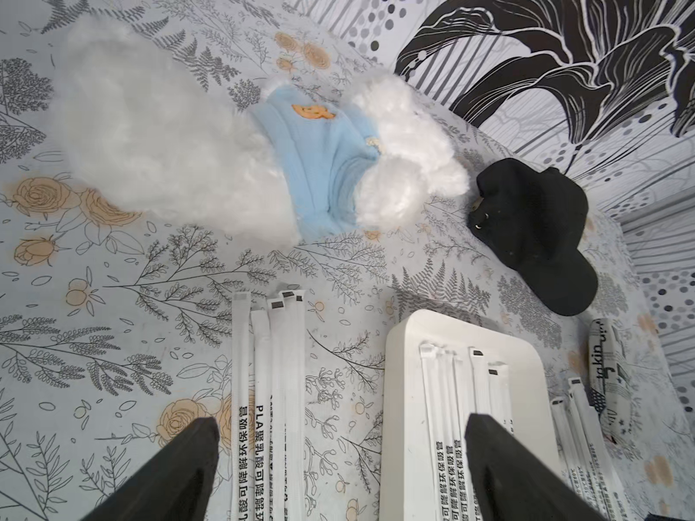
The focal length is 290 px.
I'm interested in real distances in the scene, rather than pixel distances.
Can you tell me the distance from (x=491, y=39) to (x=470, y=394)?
44.6 cm

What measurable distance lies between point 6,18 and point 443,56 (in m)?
0.479

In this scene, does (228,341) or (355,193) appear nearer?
(355,193)

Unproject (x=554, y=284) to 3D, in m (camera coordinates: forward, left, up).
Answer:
(0.436, -0.298, -0.032)

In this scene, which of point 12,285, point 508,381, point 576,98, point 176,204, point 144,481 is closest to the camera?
point 144,481

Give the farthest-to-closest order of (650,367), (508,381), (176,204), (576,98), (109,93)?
(650,367)
(576,98)
(508,381)
(176,204)
(109,93)

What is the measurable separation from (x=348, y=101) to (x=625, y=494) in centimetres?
55.0

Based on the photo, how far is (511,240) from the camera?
0.410 m

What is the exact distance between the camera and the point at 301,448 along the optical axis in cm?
21.8

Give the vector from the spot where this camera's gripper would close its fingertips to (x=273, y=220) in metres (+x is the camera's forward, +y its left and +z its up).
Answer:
(0.099, 0.046, 0.076)

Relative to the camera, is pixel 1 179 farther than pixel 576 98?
No

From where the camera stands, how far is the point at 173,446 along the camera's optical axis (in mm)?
78

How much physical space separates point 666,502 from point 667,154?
53.9cm

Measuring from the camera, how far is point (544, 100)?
0.493m

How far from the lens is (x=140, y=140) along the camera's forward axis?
4.49 inches

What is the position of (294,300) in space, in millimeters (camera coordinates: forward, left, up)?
(250, 46, -32)

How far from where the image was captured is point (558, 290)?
0.439m

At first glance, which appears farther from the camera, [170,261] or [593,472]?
[593,472]

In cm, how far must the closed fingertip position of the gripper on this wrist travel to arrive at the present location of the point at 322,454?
16.1

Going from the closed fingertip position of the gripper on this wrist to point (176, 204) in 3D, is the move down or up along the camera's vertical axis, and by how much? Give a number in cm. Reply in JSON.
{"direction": "up", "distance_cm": 7.7}

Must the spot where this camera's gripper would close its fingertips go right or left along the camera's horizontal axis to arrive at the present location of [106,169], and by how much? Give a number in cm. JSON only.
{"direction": "left", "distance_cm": 9.5}

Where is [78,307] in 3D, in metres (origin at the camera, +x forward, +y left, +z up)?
(0.184, 0.176, -0.029)

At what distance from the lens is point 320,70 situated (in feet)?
1.246

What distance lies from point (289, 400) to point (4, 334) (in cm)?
17.7

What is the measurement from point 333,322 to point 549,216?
0.304 m

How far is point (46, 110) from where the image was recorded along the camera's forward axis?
0.699 feet

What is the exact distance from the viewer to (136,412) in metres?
0.181
